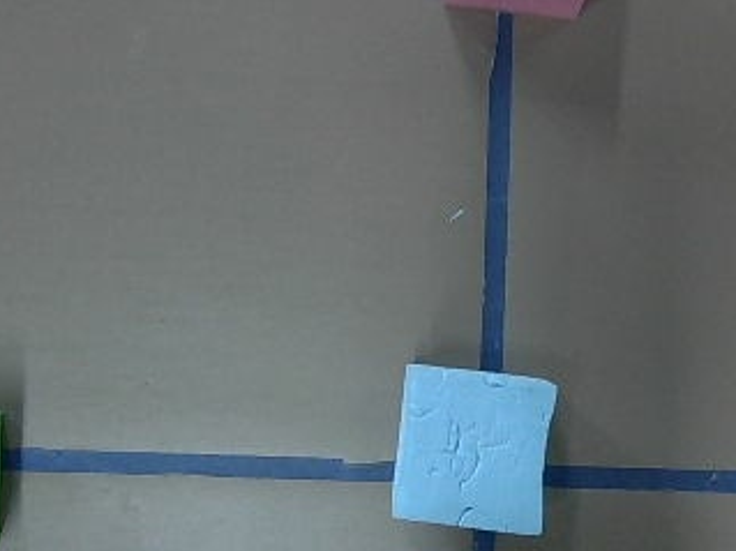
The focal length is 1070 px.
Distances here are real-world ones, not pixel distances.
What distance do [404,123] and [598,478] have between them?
0.179 metres

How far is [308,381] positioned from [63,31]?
0.186 m

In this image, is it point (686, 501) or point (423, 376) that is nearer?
point (423, 376)

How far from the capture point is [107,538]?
47.5cm

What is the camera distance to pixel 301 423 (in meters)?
0.473

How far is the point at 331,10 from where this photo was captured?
0.480 meters

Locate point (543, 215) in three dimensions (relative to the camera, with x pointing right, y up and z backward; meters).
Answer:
(0.077, 0.026, -0.472)

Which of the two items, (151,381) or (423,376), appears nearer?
(423,376)

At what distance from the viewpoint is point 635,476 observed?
464mm

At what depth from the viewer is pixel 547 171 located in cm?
47.2

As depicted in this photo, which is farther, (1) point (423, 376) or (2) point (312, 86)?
(2) point (312, 86)

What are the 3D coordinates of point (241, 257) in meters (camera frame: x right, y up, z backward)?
(-0.056, 0.008, -0.478)

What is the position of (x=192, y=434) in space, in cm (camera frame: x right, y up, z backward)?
(-7.8, -7.1, -47.5)

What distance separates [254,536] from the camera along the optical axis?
472 mm

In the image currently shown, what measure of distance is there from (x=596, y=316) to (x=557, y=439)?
0.187 feet

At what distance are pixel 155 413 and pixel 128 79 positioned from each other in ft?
0.482

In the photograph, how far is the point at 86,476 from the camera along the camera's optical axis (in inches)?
18.77

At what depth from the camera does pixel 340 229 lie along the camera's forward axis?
476mm

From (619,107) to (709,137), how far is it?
0.042m

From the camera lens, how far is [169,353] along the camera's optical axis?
478 mm

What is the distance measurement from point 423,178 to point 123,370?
0.515 ft
